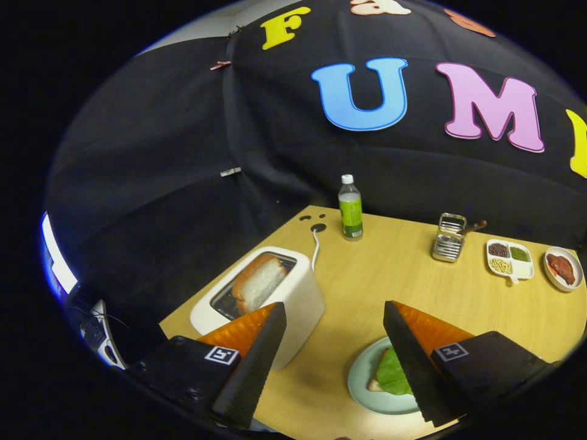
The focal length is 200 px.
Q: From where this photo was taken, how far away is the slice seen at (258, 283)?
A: about 260 mm
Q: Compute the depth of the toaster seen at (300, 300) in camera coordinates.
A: about 276 mm
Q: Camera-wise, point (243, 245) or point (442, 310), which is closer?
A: point (442, 310)
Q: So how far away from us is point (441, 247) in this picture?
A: about 398 mm
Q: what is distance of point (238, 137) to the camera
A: about 859 mm
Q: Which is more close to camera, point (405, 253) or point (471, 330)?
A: point (471, 330)
